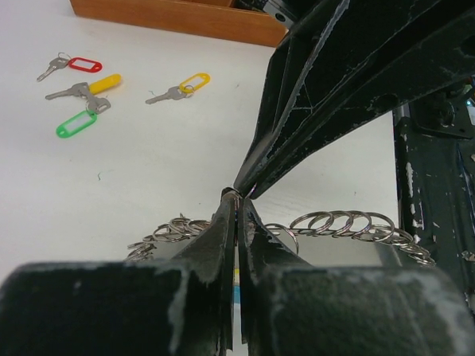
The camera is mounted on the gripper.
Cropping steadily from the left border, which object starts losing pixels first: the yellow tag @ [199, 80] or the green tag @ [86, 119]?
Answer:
the green tag
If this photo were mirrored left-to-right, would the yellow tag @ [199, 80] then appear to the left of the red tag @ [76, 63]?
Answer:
yes
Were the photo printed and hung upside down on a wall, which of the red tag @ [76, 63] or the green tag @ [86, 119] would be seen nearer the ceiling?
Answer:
the green tag
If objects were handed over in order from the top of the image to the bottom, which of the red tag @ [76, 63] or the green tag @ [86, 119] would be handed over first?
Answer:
the red tag
